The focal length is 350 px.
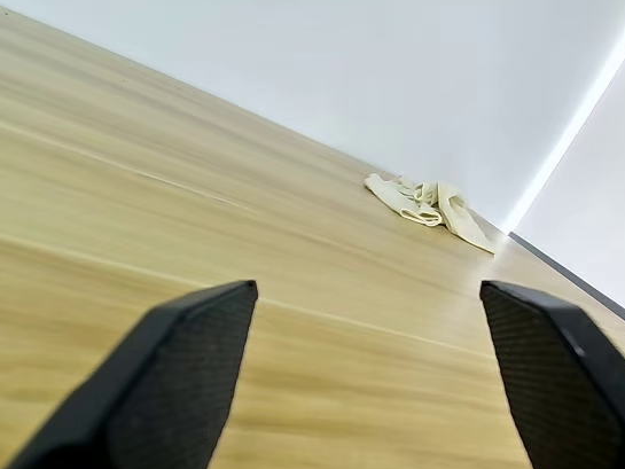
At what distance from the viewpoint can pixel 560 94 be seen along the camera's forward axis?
0.716 meters

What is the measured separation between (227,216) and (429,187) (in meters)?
0.400

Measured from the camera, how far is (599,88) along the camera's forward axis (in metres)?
0.726

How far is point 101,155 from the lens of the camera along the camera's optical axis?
267 mm

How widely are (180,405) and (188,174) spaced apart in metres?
0.262

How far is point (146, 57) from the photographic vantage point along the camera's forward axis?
57.9 cm

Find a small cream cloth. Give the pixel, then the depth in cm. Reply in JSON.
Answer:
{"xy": [427, 203], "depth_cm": 56.3}

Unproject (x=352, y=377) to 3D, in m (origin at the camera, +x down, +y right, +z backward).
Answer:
(0.070, 0.020, -0.164)

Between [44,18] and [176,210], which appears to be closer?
[176,210]

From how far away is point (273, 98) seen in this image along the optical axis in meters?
0.626

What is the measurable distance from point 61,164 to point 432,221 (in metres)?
0.455

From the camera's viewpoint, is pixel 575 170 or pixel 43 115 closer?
pixel 43 115

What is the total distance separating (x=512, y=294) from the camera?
0.078 m

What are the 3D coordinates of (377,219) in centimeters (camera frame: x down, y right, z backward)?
(-1.9, 8.4, -44.4)

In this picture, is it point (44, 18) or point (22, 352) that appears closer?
point (22, 352)

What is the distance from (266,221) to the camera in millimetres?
285

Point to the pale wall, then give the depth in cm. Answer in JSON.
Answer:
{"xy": [365, 48], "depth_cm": 61.1}

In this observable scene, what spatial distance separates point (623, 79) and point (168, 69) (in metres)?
0.881

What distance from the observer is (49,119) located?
0.283m
